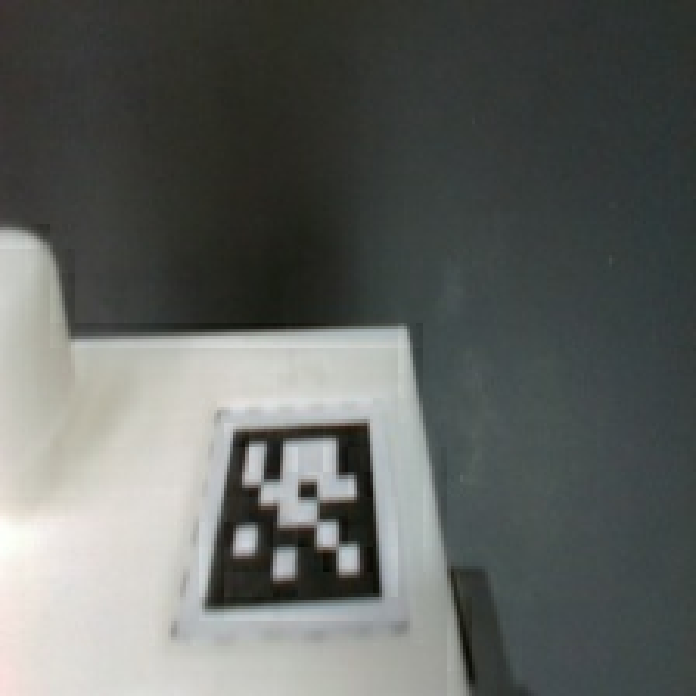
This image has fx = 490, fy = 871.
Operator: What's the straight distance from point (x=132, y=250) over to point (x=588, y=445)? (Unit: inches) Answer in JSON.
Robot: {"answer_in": 5.8}
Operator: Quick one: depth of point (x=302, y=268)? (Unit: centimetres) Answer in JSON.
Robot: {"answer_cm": 14.7}
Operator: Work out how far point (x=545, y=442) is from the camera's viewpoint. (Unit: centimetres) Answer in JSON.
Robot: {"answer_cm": 16.0}
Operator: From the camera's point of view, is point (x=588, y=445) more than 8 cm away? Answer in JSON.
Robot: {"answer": true}
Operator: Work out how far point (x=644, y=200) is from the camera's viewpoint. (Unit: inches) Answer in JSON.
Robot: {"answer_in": 5.5}
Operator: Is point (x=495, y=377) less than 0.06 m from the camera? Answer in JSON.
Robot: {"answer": false}
